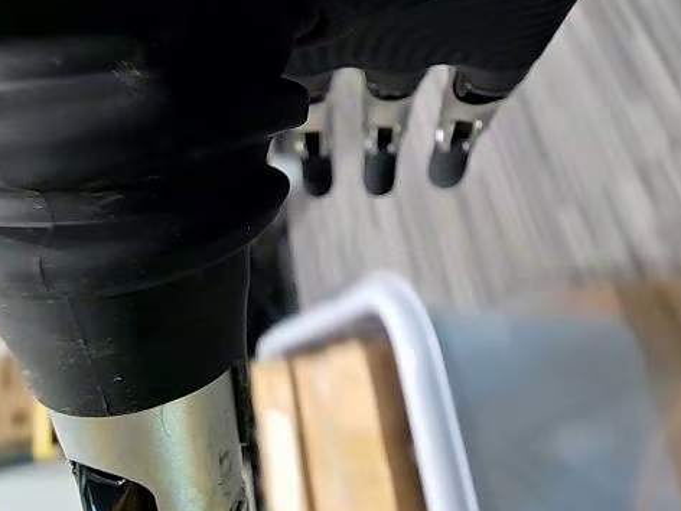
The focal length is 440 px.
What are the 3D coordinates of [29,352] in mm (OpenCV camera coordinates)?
(-44, 14, 61)

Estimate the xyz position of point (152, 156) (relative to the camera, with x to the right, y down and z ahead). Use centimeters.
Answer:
(-2.1, -1.1, 4.8)

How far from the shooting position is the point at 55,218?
0.05m

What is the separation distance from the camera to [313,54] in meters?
0.09

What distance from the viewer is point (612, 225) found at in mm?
602

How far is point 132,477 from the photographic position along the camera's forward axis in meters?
0.07

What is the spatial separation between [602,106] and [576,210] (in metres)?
0.14

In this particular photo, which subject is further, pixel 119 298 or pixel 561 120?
pixel 561 120

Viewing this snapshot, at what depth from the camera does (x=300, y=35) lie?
0.212ft

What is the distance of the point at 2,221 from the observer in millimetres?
50

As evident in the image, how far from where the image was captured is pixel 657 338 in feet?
1.77

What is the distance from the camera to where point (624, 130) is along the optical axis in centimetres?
57.5

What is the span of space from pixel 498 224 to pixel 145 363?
0.77m

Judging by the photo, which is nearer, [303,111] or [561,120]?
[303,111]

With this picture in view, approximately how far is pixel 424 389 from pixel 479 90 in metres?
0.29

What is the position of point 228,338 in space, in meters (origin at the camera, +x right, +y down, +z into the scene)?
(-0.019, 0.014, 0.076)

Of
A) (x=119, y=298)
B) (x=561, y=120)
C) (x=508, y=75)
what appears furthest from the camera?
(x=561, y=120)

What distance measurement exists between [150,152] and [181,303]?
24 millimetres

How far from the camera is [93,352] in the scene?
0.200 ft

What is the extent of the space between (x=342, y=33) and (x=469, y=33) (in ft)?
0.09

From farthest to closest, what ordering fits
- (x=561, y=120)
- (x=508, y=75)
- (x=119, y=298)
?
(x=561, y=120) > (x=508, y=75) > (x=119, y=298)

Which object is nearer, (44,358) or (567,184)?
(44,358)

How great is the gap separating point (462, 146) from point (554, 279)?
0.61m
